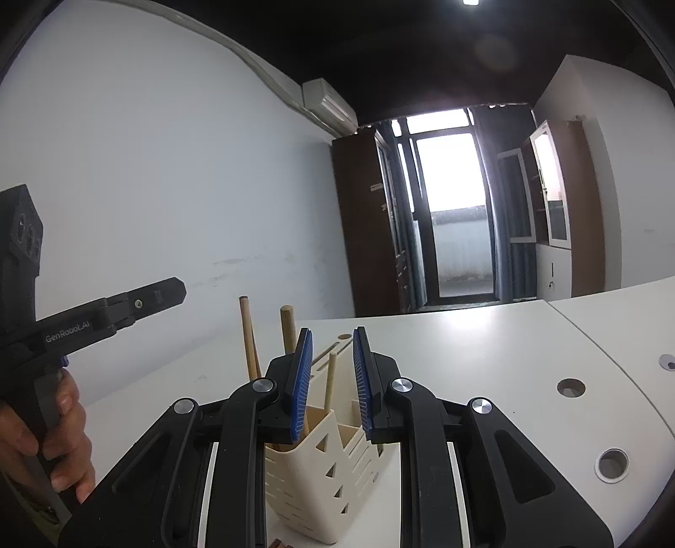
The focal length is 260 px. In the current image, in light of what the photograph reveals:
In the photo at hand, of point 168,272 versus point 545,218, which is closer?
point 168,272

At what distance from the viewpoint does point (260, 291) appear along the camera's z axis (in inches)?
46.95

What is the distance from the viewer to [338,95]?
1892mm

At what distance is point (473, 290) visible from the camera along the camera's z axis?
282.0 centimetres

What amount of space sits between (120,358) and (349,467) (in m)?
0.753

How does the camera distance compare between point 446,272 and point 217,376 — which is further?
point 446,272

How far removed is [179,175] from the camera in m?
0.791

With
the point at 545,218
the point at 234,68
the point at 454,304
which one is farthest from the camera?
the point at 454,304

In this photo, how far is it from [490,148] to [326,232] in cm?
207.4

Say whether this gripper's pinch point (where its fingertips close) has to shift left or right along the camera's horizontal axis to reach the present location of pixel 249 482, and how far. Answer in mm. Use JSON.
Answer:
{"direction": "left", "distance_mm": 21}

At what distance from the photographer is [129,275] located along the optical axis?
0.604 meters

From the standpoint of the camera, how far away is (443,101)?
223.3cm

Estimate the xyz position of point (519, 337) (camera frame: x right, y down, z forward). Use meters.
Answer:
(0.398, 0.134, 0.452)

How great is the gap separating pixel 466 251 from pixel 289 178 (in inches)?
88.10

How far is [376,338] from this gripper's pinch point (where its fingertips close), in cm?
53.1

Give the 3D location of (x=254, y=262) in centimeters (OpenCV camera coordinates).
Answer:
(-38.9, -6.3, 117.2)

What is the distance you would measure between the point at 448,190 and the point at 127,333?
3109mm

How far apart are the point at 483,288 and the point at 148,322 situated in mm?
3153

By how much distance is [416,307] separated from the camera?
2.884 metres

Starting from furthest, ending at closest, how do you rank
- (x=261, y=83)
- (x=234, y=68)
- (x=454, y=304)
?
1. (x=454, y=304)
2. (x=261, y=83)
3. (x=234, y=68)

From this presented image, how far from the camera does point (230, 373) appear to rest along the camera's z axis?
0.552m

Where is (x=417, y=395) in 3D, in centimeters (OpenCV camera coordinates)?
(2.5, 3.7, 7.3)

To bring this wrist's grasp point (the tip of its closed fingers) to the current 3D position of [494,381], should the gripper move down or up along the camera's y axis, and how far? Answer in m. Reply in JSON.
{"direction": "down", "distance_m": 0.136}

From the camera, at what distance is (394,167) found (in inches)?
106.41

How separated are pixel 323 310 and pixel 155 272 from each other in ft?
3.902

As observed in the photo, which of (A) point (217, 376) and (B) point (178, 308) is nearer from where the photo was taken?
(A) point (217, 376)

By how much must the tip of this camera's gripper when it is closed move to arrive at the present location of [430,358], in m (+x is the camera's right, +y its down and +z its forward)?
(0.185, 0.127, 0.349)
